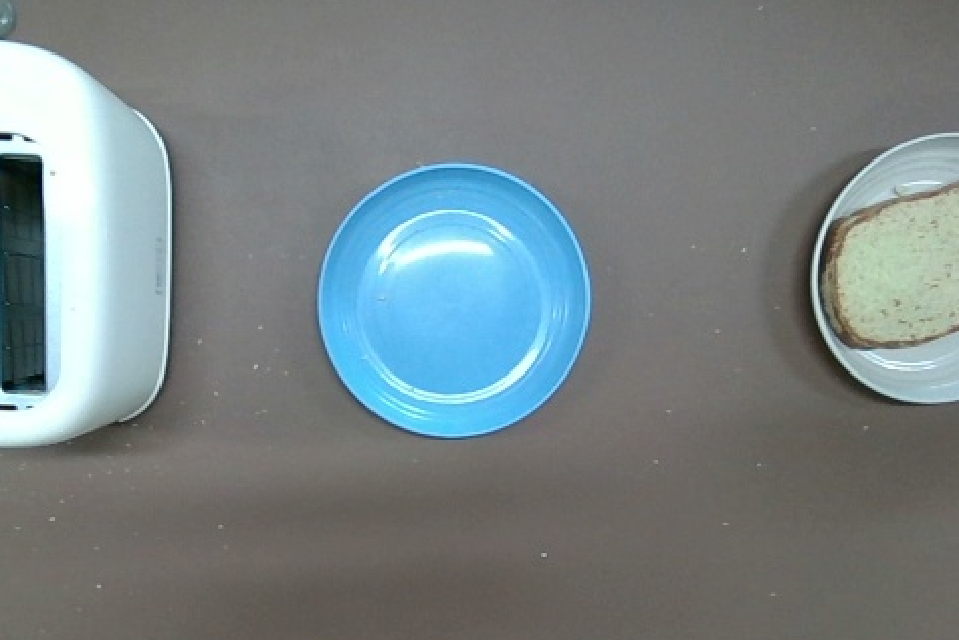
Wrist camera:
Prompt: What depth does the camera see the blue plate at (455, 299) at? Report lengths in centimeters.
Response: 58.8

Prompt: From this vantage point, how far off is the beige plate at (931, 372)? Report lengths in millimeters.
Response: 600

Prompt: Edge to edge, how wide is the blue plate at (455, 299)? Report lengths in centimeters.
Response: 19.9

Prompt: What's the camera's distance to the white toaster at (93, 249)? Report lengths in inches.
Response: 17.0

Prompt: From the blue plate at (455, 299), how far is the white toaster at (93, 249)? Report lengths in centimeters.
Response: 26.7

